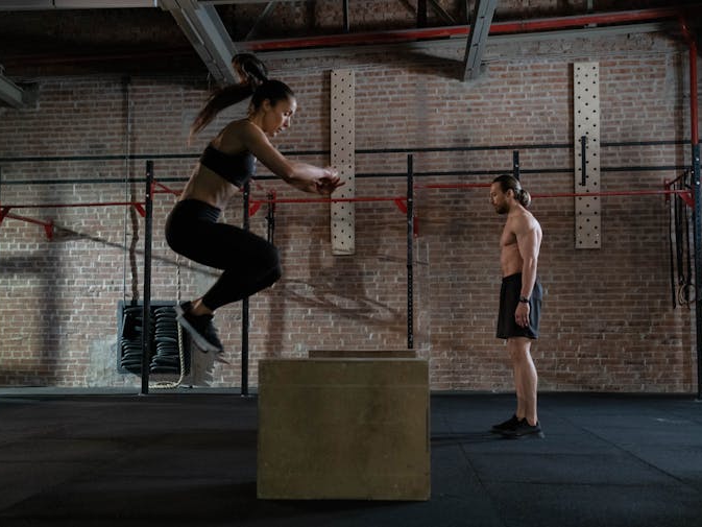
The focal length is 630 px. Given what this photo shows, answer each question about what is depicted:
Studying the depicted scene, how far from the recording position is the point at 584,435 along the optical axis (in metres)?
3.66

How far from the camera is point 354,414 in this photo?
227 cm

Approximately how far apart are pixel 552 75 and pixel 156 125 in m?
4.15

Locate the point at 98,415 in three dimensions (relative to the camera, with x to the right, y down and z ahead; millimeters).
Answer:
(-1820, 1098, 4509)

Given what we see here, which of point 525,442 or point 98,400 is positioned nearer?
point 525,442

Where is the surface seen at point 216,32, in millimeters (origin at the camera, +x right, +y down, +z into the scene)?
(-1234, -2113, 5739)

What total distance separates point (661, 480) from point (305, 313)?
4.16 m

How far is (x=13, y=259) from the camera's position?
264 inches

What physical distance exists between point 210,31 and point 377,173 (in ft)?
6.74

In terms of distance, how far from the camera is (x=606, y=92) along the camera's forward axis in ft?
20.5

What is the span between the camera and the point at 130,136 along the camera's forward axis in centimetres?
674

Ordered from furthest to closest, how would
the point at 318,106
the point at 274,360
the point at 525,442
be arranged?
the point at 318,106
the point at 525,442
the point at 274,360

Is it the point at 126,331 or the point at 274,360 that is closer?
the point at 274,360

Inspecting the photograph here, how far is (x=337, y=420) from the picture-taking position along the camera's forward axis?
2265 millimetres

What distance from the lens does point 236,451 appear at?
319 cm

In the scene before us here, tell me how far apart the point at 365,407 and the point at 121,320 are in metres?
4.84

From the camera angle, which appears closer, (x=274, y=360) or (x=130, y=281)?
(x=274, y=360)

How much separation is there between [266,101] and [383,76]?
4.38 meters

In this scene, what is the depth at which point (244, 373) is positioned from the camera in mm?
5694

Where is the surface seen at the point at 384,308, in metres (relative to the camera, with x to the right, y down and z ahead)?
(0.33, 0.45, 6.26)

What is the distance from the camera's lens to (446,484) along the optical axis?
2.48 m

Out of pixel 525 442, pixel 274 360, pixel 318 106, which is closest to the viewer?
pixel 274 360

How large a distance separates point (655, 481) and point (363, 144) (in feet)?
15.0
